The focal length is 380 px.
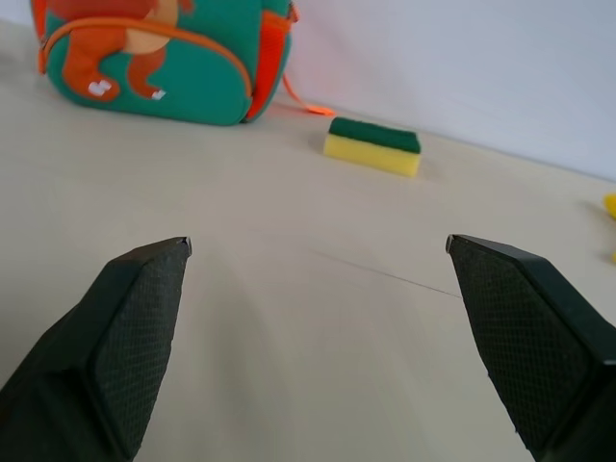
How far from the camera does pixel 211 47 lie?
38.0 cm

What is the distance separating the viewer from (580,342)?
2.29 inches

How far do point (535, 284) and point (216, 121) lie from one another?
396mm

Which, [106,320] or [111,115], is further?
[111,115]

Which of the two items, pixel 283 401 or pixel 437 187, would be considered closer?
pixel 283 401

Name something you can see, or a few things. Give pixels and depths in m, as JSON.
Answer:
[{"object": "backpack", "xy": [165, 59], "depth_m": 0.375}, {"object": "sponge", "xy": [372, 144], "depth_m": 0.408}]

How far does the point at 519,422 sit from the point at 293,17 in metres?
0.425

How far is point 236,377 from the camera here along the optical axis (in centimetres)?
14.4

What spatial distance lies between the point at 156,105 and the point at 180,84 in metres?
0.033

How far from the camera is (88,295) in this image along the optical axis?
66 millimetres

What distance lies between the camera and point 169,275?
8.6 cm

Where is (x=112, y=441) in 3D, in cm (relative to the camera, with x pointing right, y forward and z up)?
(-3.1, 6.2, -3.5)

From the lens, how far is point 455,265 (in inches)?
3.93

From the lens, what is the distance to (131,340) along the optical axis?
0.066m

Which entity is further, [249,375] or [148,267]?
[249,375]

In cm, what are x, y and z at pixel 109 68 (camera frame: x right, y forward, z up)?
(-18.8, 36.4, 15.5)

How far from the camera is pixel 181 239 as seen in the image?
9.8cm
